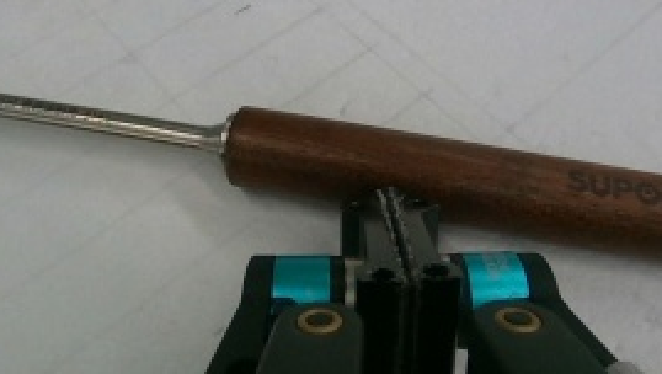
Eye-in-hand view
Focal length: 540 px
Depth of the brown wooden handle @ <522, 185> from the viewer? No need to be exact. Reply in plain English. 11 cm.
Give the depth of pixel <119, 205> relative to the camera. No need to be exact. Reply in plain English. I'd estimate 12 cm.
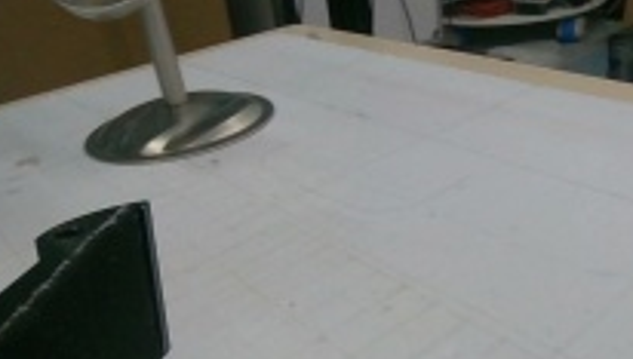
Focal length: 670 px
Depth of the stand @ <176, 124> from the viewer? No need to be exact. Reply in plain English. 54 cm.
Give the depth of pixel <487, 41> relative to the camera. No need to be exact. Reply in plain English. I'd estimate 301 cm.
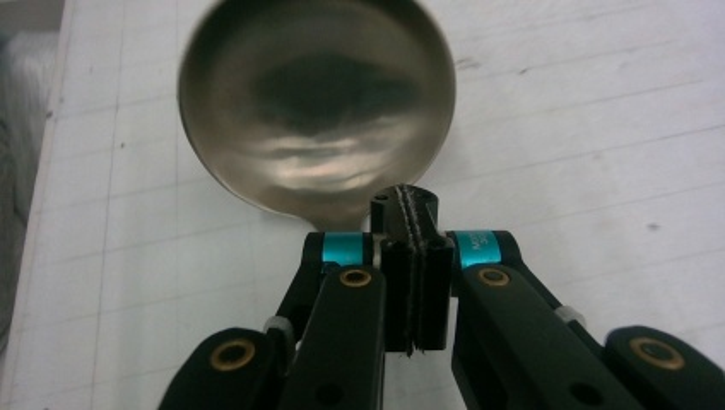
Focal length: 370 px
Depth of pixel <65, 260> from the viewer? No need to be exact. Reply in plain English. 12 cm.
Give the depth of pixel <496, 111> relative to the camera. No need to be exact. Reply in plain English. I'd estimate 13 cm.
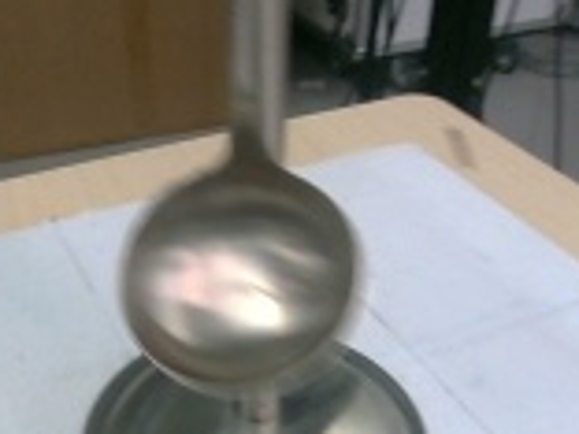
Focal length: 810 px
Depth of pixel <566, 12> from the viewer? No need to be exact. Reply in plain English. 261 cm.
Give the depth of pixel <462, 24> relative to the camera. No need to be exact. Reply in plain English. I'd estimate 137 cm.
